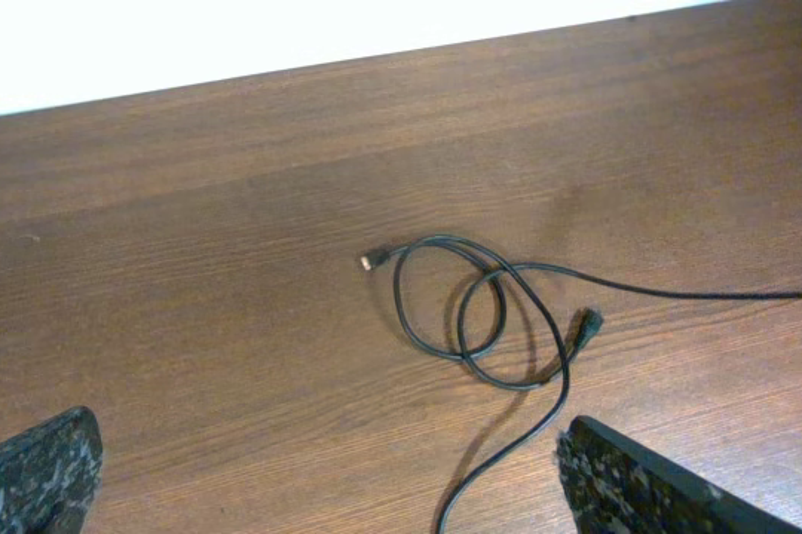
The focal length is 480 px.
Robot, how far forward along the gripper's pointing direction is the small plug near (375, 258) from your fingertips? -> About 36.4 centimeters.
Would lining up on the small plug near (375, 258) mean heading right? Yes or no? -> Yes.
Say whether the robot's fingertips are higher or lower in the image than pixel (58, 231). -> Lower.
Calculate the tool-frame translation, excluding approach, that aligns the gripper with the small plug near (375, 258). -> Right by 3.3 centimeters / down by 13.1 centimeters.
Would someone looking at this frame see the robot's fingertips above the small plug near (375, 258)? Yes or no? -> No.
